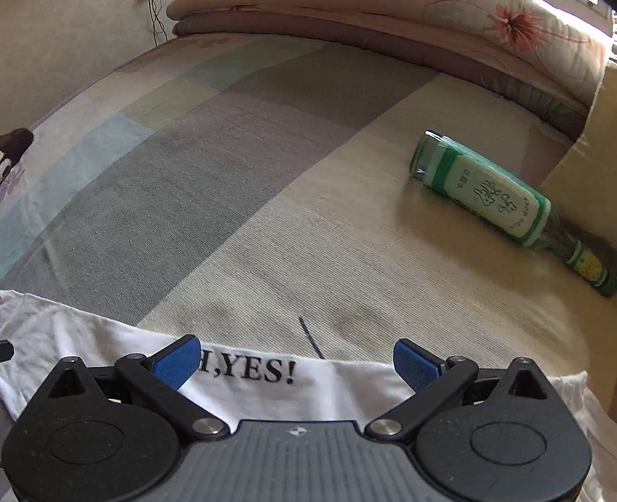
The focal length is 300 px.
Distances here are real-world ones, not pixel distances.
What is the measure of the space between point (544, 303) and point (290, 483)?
0.243 meters

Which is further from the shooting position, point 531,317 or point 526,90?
point 526,90

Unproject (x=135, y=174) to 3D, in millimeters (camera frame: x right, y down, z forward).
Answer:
(-197, -91, 298)

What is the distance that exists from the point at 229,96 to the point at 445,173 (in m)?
0.313

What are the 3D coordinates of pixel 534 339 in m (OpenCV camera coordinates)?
(0.170, 0.063, 0.171)

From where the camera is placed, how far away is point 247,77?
0.419m

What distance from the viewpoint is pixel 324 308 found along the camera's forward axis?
197 millimetres

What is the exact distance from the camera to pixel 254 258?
8.69 inches

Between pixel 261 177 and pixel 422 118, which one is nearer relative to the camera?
pixel 261 177

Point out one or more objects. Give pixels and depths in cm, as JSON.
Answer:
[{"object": "bottle", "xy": [498, 198], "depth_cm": 20.8}]

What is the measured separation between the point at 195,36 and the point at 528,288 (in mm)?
985

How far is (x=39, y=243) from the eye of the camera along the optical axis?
0.829 ft

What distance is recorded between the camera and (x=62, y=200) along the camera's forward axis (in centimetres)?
29.2

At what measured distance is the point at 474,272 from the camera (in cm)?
20.6

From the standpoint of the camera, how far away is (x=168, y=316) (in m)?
0.196

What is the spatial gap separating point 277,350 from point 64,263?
239 millimetres

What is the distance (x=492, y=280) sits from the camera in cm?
20.2

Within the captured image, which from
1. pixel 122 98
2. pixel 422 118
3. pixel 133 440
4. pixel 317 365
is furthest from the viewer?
pixel 122 98
